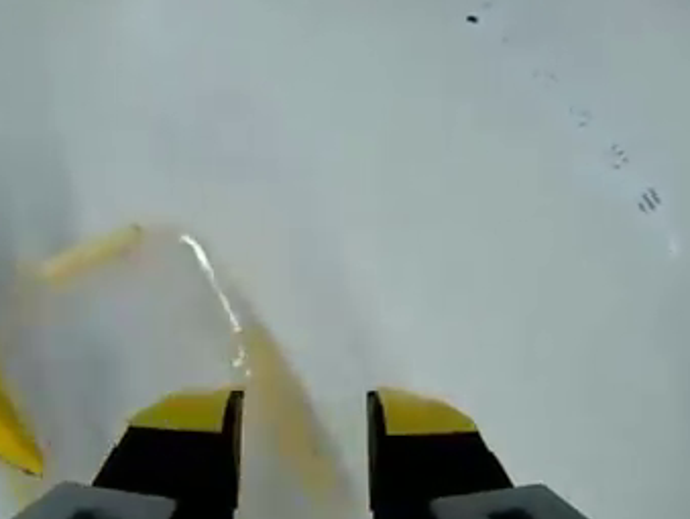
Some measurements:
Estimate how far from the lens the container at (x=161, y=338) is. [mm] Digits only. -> 214
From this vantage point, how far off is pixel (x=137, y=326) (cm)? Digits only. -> 21.5
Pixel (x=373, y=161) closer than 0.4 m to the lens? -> yes
